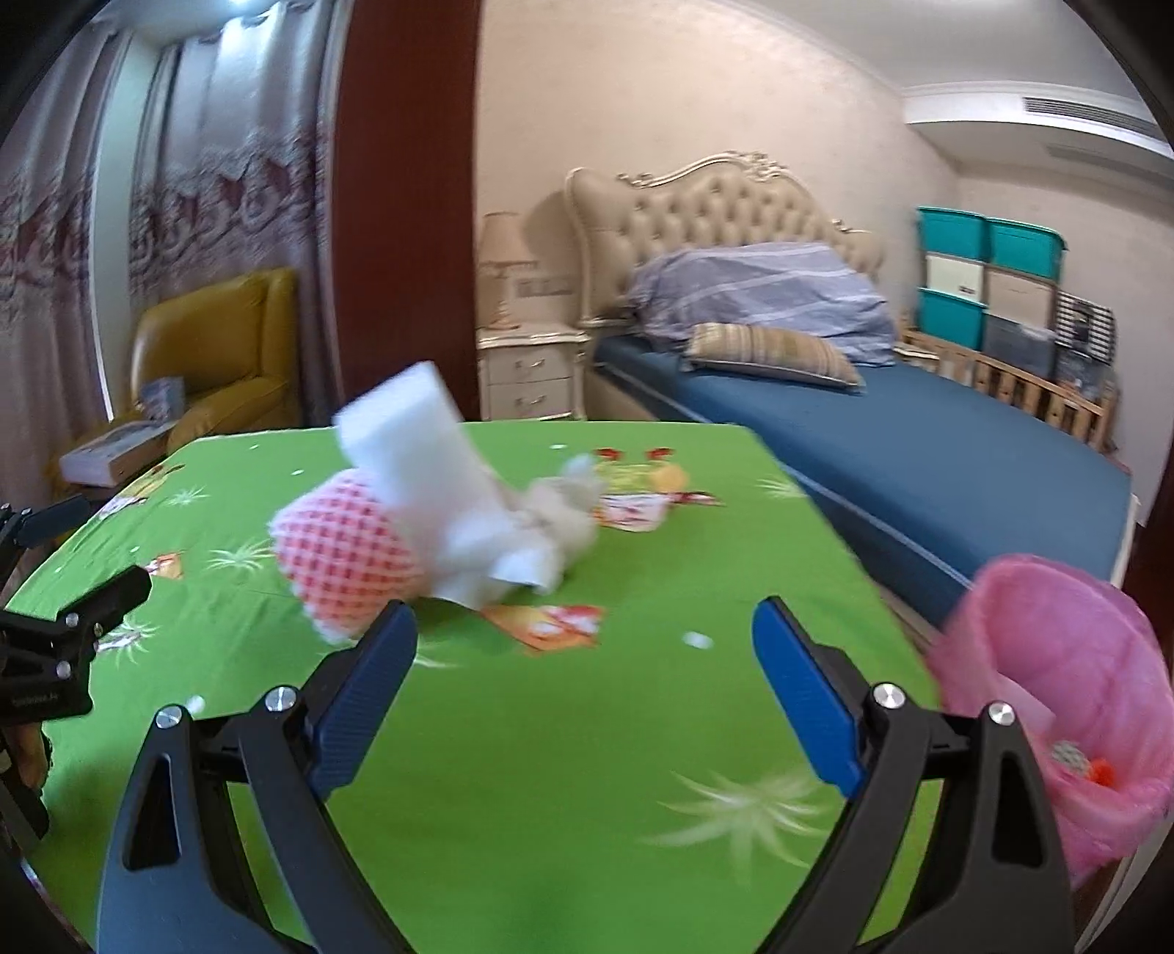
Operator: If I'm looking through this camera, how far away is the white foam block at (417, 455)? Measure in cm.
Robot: Roughly 19.6 cm from the viewpoint.
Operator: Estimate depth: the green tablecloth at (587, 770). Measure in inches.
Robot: That's 6.1 in.
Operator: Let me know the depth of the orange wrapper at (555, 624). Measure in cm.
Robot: 23.1 cm from the camera.
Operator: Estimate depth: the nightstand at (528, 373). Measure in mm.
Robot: 1666 mm from the camera.
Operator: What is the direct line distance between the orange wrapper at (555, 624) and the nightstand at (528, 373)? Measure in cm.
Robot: Approximately 152.8 cm.
